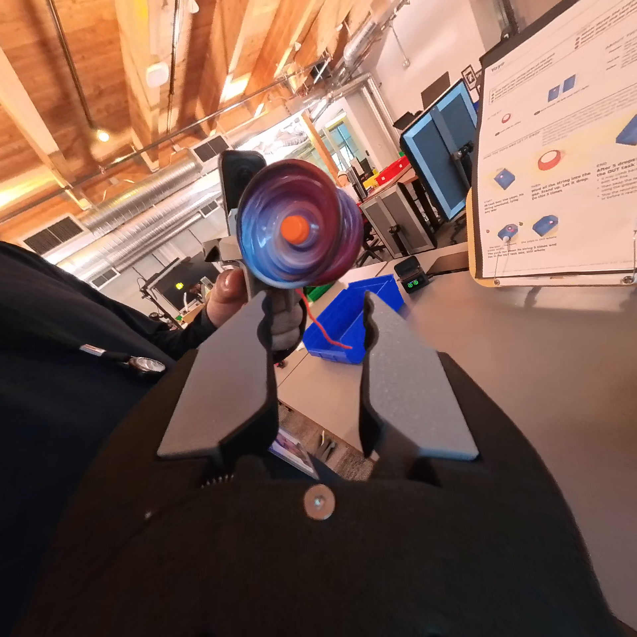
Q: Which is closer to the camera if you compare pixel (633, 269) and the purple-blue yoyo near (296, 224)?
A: Pretty sure it's the purple-blue yoyo near (296, 224).
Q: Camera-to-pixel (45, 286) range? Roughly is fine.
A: It's roughly 287 mm from the lens.
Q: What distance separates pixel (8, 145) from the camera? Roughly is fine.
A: It's about 2880 mm away.
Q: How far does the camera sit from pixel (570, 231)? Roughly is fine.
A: Roughly 458 mm from the viewpoint.
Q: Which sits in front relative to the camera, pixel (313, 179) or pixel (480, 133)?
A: Pixel (313, 179) is in front.
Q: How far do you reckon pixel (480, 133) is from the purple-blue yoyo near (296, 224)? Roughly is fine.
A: It comes to 666 mm.
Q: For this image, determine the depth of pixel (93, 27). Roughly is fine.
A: 2459 mm from the camera.
